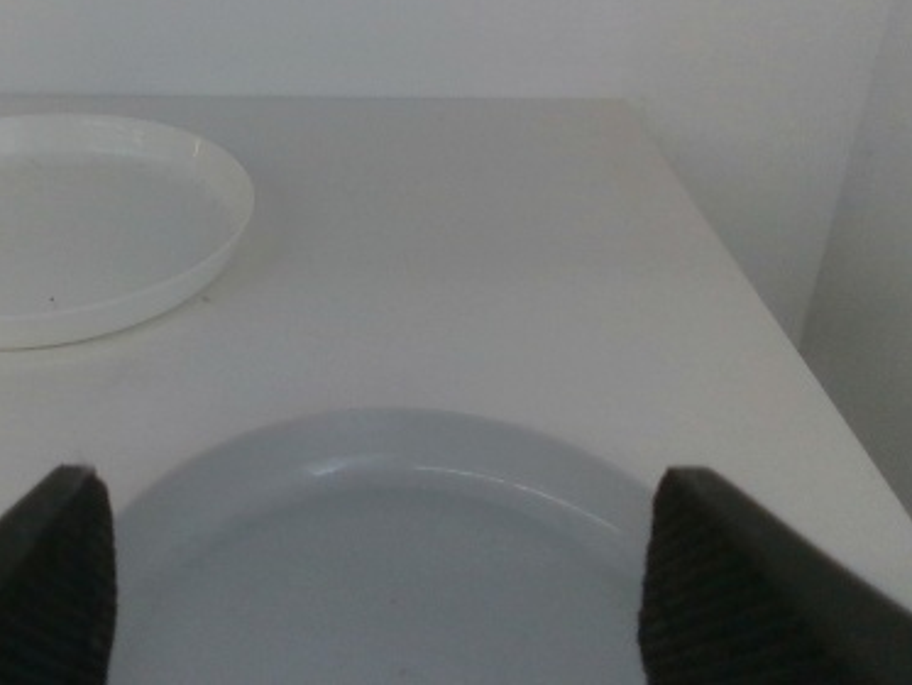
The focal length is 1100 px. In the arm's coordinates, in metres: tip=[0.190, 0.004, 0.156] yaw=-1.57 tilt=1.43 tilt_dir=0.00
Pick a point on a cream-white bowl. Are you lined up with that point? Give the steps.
Cream-white bowl: at (25, 223)
Spot straight below the gripper: below the image
Gap right in the image ~ -0.141 m
Gap up in the image ~ 0.351 m
Image right, in the arm's axes = (cos(yaw), sin(yaw)) = (cos(-1.57), sin(-1.57)) = (0.001, -1.000)
Image up, in the arm's axes = (-sin(yaw), cos(yaw)) = (1.000, 0.001)
Move = gap right * image right + gap up * image up = -0.141 * (0.001, -1.000) + 0.351 * (1.000, 0.001) = (0.351, 0.141) m
New position = tip + move = (0.190, 0.004) + (0.351, 0.141) = (0.541, 0.145) m
Distance to move = sqrt(0.351**2 + 0.141**2) = 0.378 m
Lined up (within 0.02 m)? 0.378 >= 0.02, so no
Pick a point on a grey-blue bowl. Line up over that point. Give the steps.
Grey-blue bowl: at (387, 536)
Spot straight below the gripper: below the image
Gap right in the image ~ 0.013 m
Gap up in the image ~ 0.164 m
Image right, in the arm's axes = (cos(yaw), sin(yaw)) = (cos(-1.57), sin(-1.57)) = (0.001, -1.000)
Image up, in the arm's axes = (-sin(yaw), cos(yaw)) = (1.000, 0.001)
Move = gap right * image right + gap up * image up = 0.013 * (0.001, -1.000) + 0.164 * (1.000, 0.001) = (0.164, -0.013) m
New position = tip + move = (0.190, 0.004) + (0.164, -0.013) = (0.354, -0.009) m
Distance to move = sqrt(0.164**2 + (-0.013)**2) = 0.165 m
Lined up already (within 0.02 m)? 0.165 >= 0.02, so no
